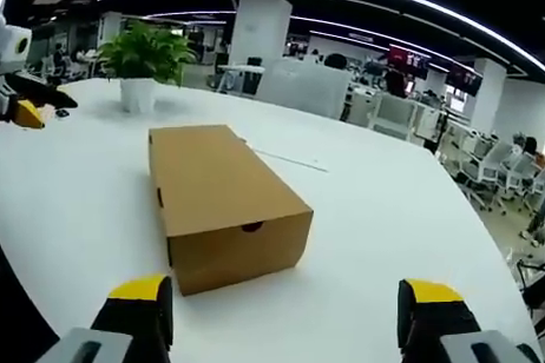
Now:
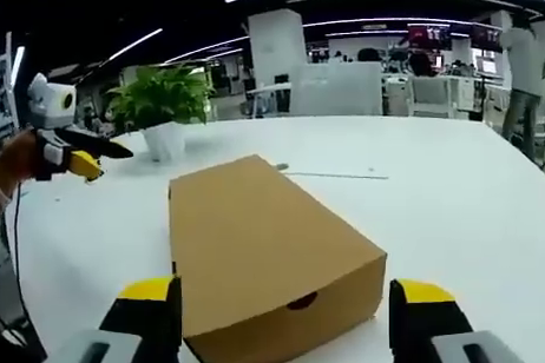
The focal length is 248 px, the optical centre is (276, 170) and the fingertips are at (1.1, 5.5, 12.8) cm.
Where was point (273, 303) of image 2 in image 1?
[230, 223]
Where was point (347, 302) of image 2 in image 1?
[279, 241]
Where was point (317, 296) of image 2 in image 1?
[262, 225]
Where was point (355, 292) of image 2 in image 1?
[286, 238]
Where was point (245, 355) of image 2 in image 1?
[201, 267]
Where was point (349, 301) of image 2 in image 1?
[281, 244]
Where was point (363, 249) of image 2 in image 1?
[298, 205]
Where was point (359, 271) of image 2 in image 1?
[291, 217]
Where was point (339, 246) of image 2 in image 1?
[280, 199]
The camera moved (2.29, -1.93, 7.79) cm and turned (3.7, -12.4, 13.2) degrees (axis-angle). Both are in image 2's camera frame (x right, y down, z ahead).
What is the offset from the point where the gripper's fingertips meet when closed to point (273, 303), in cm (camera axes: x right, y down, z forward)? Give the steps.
Same point in image 1: (230, 223)
Lens distortion: too large to triangulate
Depth by eye ≈ 14.3 cm
Right of the camera ≈ -0.2 cm
Down from the camera ≈ 8.6 cm
Offset = (right, down, depth) - fingertips = (-0.2, 8.6, 14.3) - (1.1, 5.5, 12.8) = (-1.3, 3.1, 1.5) cm
Between the fingers? no
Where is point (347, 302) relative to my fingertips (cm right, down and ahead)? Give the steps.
Same point in image 1: (279, 241)
Lens distortion: too large to triangulate
Depth by eye ≈ 16.8 cm
Right of the camera ≈ 5.5 cm
Down from the camera ≈ 10.3 cm
Offset = (right, down, depth) - fingertips = (5.5, 10.3, 16.8) - (1.1, 5.5, 12.8) = (4.4, 4.8, 4.0) cm
Between the fingers? no
